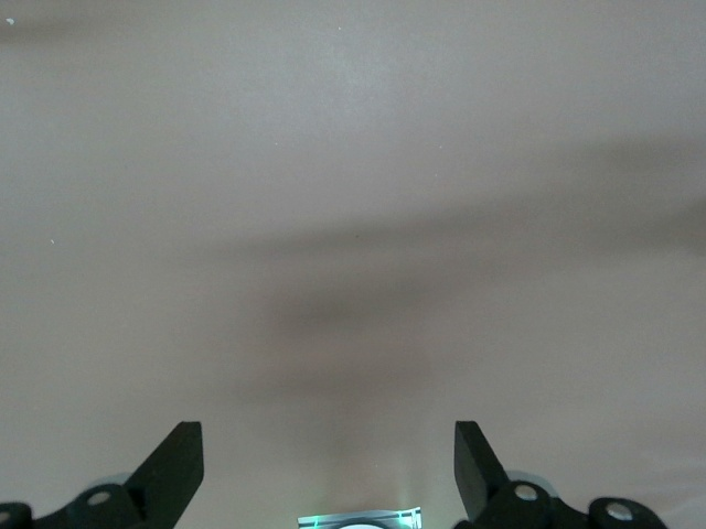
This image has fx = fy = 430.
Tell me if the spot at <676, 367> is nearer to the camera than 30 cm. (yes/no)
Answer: no
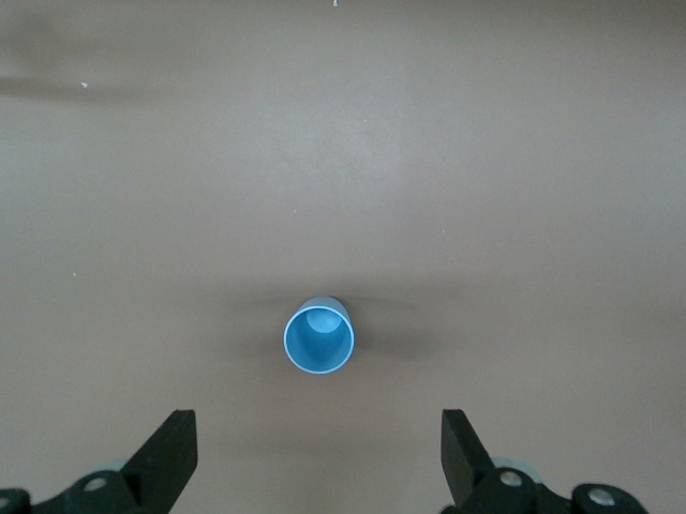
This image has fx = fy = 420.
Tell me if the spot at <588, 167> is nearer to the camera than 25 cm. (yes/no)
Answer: no
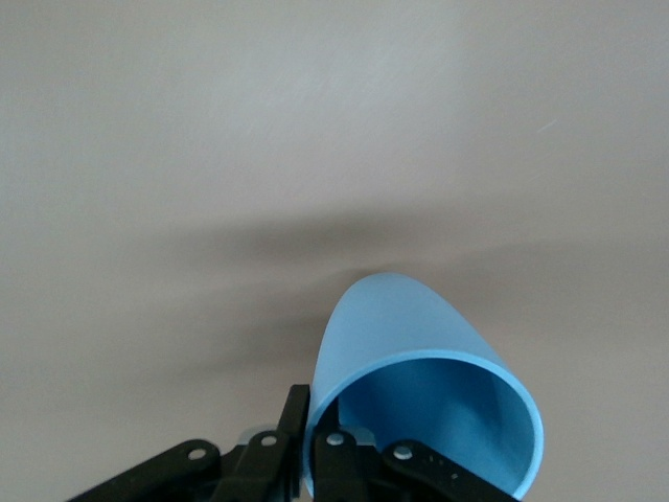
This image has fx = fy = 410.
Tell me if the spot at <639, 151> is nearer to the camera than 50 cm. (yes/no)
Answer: yes
